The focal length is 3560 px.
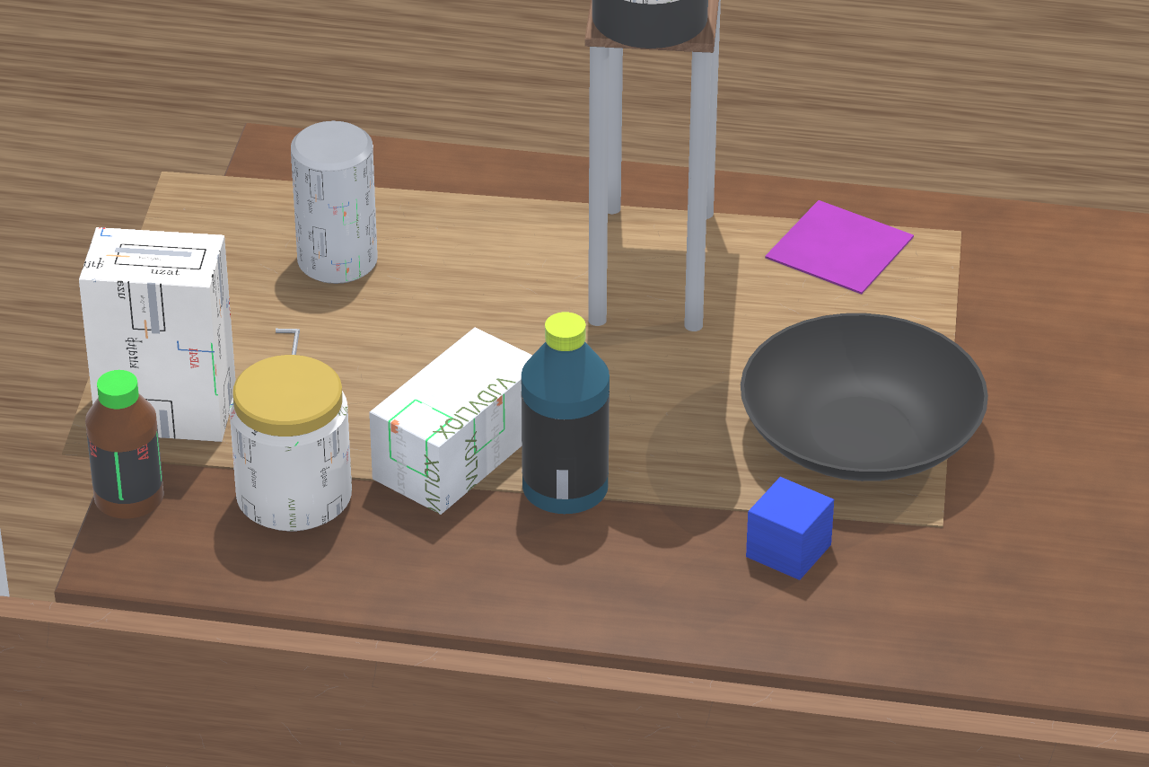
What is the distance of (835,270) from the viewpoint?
2927 mm

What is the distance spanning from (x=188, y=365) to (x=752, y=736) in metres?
0.571

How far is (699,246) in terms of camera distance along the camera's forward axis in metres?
2.815

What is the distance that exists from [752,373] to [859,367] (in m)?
0.098

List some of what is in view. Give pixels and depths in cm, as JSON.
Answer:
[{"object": "bottle", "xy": [124, 448], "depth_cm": 265.3}, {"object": "hex key", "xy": [295, 338], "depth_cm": 285.7}]

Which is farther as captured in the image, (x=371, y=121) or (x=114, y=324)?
(x=371, y=121)

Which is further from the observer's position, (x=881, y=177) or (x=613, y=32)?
(x=881, y=177)

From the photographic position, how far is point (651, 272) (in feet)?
9.607

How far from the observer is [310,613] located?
8.590 ft

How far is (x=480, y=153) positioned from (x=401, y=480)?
1.468ft

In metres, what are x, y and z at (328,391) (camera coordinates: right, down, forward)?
(-0.182, 0.006, 2.641)

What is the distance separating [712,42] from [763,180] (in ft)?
1.198

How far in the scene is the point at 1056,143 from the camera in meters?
4.468

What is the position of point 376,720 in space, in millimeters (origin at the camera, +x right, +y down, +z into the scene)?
(-137, 234, 2468)

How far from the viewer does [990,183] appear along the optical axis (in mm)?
4402

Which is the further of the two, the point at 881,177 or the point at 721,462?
the point at 881,177

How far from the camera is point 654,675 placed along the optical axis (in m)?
2.421

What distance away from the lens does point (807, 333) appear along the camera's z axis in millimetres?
2812
